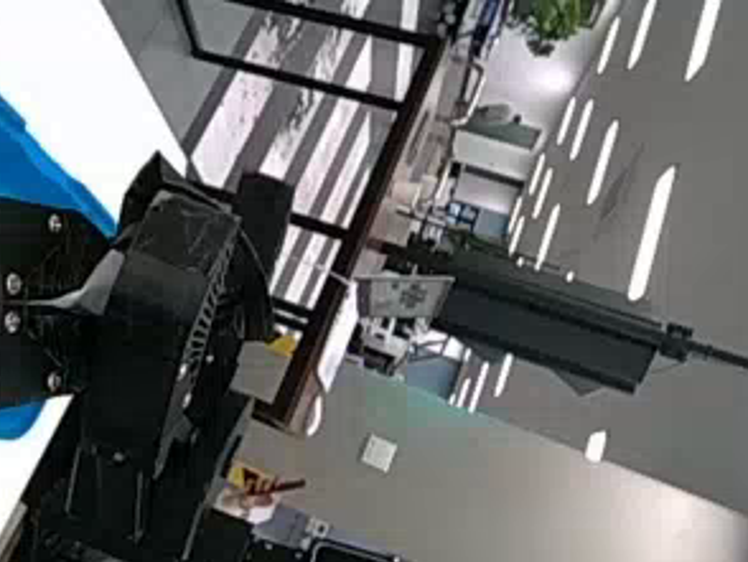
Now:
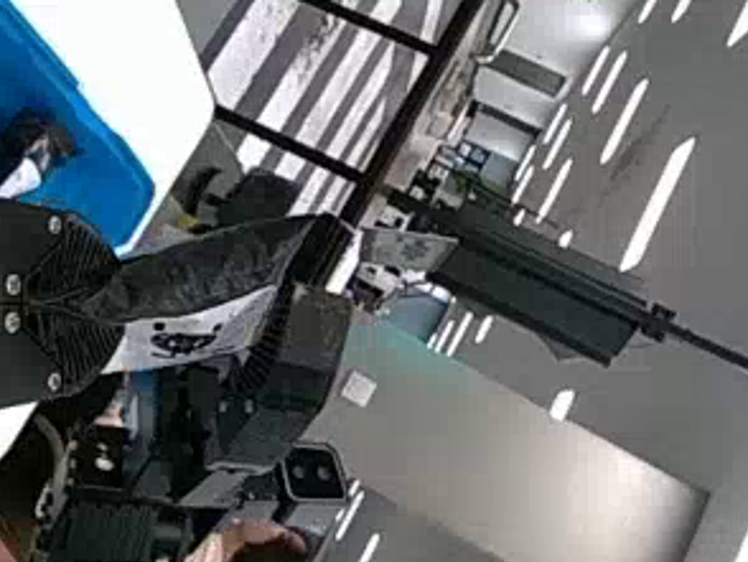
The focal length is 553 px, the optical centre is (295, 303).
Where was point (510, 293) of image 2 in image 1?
[517, 331]
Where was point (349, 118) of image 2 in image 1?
[337, 188]
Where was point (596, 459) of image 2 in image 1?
[639, 497]
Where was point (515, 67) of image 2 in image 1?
[490, 127]
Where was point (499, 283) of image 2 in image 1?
[505, 321]
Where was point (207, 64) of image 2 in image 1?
[189, 149]
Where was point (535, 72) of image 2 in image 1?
[510, 129]
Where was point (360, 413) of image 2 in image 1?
[382, 478]
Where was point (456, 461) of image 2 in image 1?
[492, 518]
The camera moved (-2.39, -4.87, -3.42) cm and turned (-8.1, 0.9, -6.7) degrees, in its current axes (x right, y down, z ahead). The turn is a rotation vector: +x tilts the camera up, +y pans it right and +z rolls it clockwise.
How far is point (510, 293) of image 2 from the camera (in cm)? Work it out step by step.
Match in image 1: (517, 331)
Lens distortion: small
Corrected for the turn = (517, 331) rotated by (8.1, -0.9, 6.7) degrees = (507, 278)
Parallax in y = 278 - 293 = -15 px
Pixels from centre = 278 - 303 = -25 px
Depth = (focal length * move down - pixels from centre * move ahead) / parallax = (553 * (-4.87) - (-25) * (-3.42)) / (-15) = (-2693.11 - 85.5) / (-15) = -2778.61 / (-15) = 185.2 cm
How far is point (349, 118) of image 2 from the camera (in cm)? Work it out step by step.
Match in image 1: (337, 188)
Lens distortion: small
Corrected for the turn = (337, 188) rotated by (8.1, -0.9, 6.7) degrees = (348, 109)
Parallax in y = 109 - 118 = -9 px, too small to triangulate
Estimated depth: about 481.0 cm
